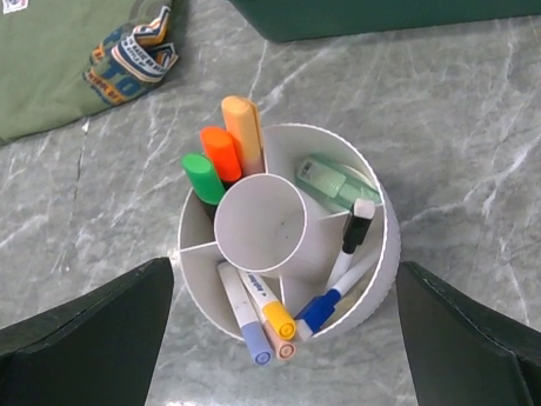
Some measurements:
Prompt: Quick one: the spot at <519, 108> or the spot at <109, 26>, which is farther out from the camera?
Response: the spot at <109, 26>

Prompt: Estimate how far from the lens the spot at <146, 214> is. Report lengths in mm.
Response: 471 mm

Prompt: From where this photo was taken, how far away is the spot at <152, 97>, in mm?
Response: 506 mm

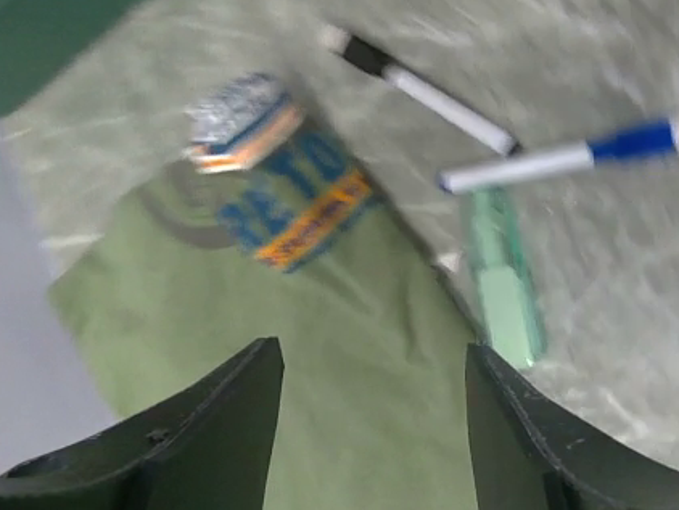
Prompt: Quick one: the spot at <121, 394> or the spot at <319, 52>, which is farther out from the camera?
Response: the spot at <121, 394>

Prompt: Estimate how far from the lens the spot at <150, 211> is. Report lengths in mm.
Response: 386 mm

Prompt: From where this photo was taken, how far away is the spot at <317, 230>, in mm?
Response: 303 mm

